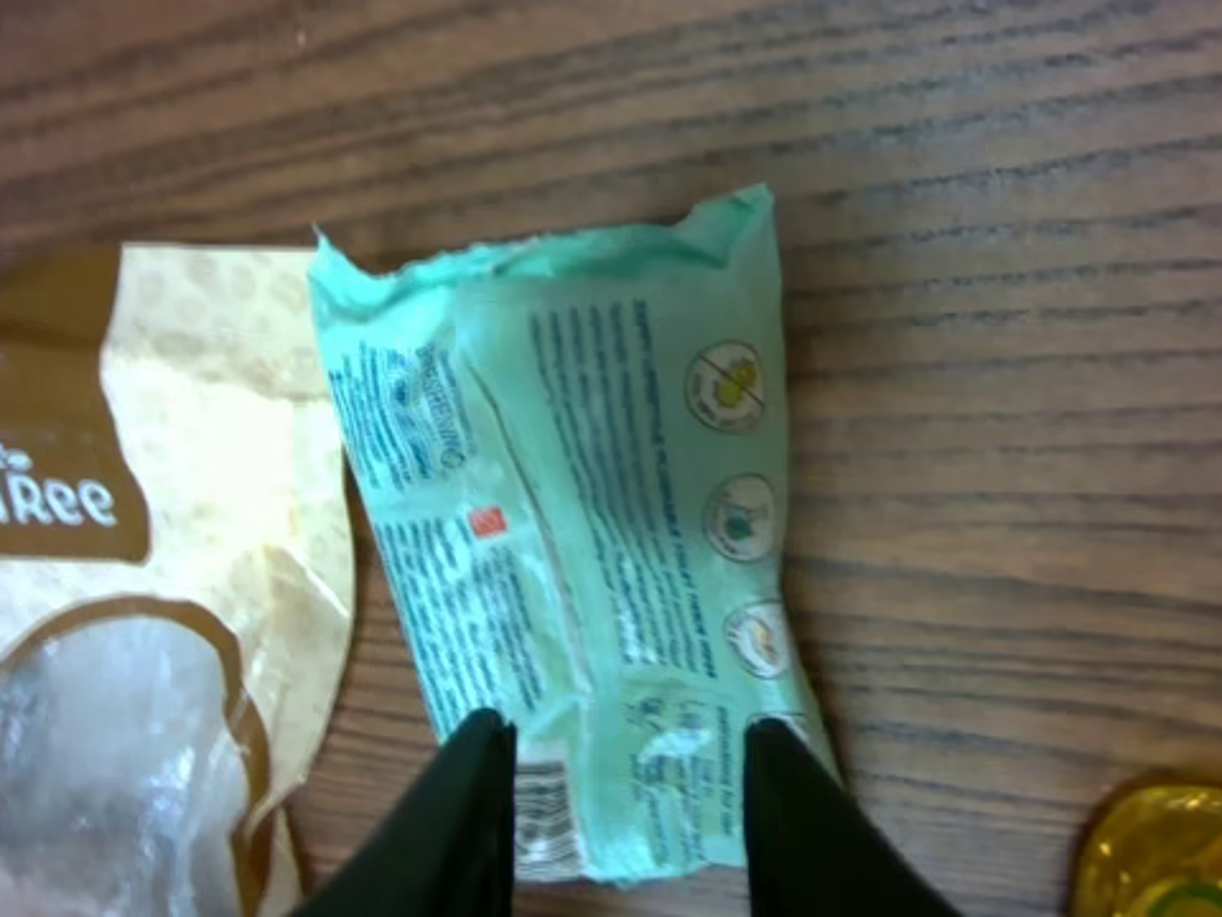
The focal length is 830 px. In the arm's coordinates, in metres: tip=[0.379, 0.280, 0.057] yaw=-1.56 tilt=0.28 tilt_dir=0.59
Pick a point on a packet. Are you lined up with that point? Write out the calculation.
Packet: pixel (566, 531)
Spot straight below the gripper: (687, 635)
Gap right in the picture ≈ -0.020 m
Gap up in the picture ≈ 0.015 m
Picture right, in the arm's axes = (cos(yaw), sin(yaw)) = (cos(-1.56), sin(-1.56)) = (0.011, -1.000)
Picture up, in the arm's axes = (-sin(yaw), cos(yaw)) = (1.000, 0.011)
Move = gap right × picture right + gap up × picture up = -0.020 × (0.011, -1.000) + 0.015 × (1.000, 0.011) = (0.015, 0.020) m
New position = tip + move = (0.379, 0.280) + (0.015, 0.020) = (0.394, 0.300) m
Distance to move = √(0.015² + 0.020²) = 0.025 m
Lined up (within 0.02 m)? 0.025 ≥ 0.02, so no
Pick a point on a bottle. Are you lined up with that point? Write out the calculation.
Bottle: pixel (1200, 852)
Spot straight below the gripper: (687, 635)
Gap right in the picture ≈ 0.088 m
Gap up in the picture ≈ -0.042 m
Picture right, in the arm's axes = (cos(yaw), sin(yaw)) = (cos(-1.56), sin(-1.56)) = (0.011, -1.000)
Picture up, in the arm's axes = (-sin(yaw), cos(yaw)) = (1.000, 0.011)
Move = gap right × picture right + gap up × picture up = 0.088 × (0.011, -1.000) + (-0.042) × (1.000, 0.011) = (-0.041, -0.088) m
New position = tip + move = (0.379, 0.280) + (-0.041, -0.088) = (0.338, 0.192) m
Distance to move = √((-0.041)² + (-0.088)²) = 0.097 m
Lined up (within 0.02 m)? 0.097 ≥ 0.02, so no
